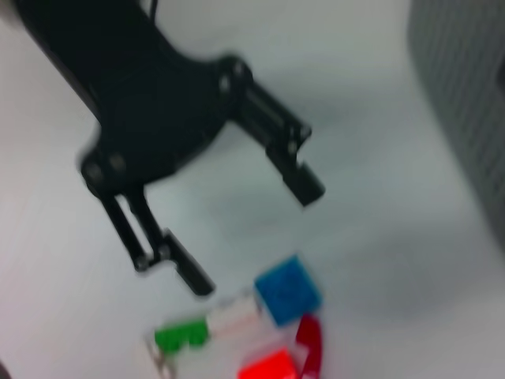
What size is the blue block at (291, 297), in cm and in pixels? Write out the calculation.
True size ~ 3.3 cm
Edges: (274, 267), (302, 314)
Size in pixels = sqrt((302 - 274)**2 + (314 - 267)**2) = 55 px
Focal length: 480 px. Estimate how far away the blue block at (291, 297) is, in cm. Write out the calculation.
Distance from the camera = focal length * true size / size in pixels = 480 * 3.3 / 55 = 28.8 cm
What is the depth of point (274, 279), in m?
0.294
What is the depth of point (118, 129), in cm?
15.9
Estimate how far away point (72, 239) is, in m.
0.338
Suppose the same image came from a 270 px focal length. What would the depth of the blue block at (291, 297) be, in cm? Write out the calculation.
Distance from the camera = focal length * true size / size in pixels = 270 * 3.3 / 55 = 16.2 cm
